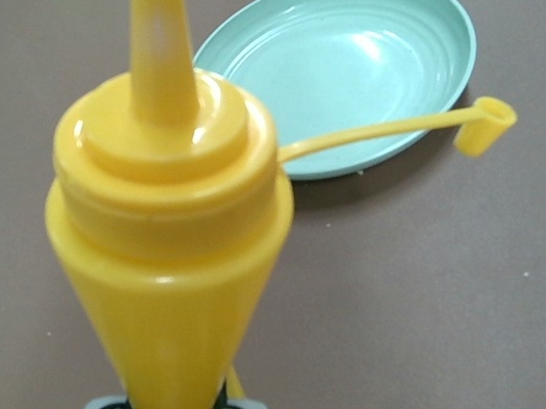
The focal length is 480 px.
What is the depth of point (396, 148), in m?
0.265
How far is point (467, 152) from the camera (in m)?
0.272
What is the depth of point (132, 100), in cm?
7.5
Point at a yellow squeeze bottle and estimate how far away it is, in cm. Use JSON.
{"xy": [170, 200], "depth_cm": 7.1}
